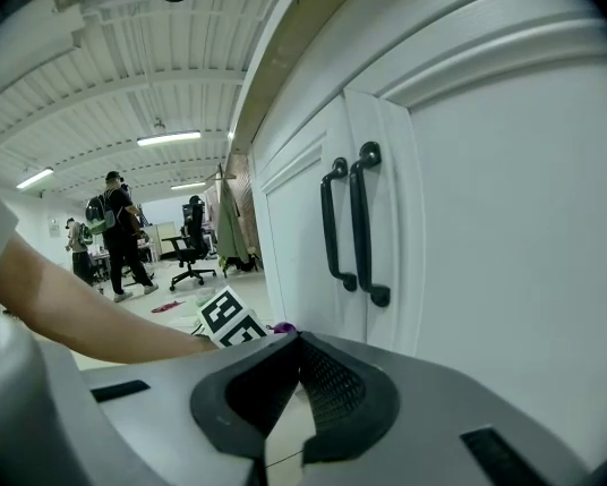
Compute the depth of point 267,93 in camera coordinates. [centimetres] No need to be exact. ~22 centimetres.
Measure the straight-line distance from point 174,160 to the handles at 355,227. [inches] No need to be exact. ~211 inches.
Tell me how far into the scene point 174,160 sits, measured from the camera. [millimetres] ~3640 millimetres.
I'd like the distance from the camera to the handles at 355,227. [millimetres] ~113 millimetres.
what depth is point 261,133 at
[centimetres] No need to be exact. ~31 centimetres.
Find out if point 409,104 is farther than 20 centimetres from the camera No.
